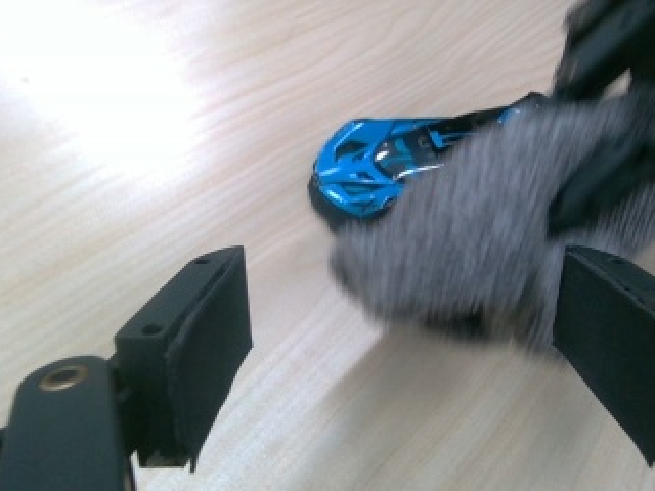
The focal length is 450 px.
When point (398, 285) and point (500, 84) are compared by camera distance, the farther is point (500, 84).
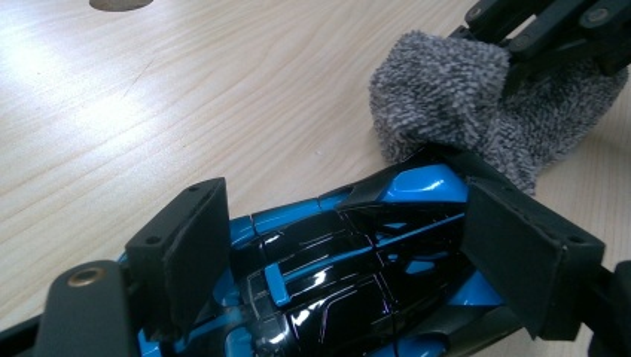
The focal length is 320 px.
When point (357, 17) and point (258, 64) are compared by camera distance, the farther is point (357, 17).
